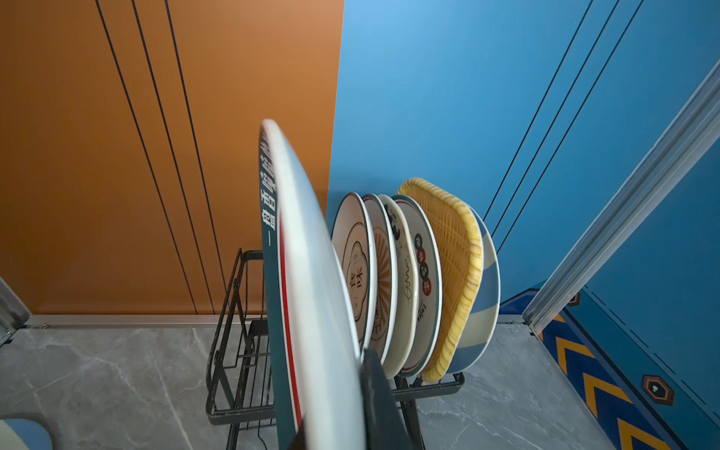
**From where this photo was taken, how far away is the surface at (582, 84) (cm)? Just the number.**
38.9

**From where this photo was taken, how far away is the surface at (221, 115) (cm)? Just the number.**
36.1

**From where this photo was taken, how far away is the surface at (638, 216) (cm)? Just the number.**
49.3

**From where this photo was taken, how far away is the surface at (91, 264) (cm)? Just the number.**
48.3

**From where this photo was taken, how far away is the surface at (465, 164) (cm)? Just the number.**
44.4

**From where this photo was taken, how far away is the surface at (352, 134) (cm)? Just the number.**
39.5

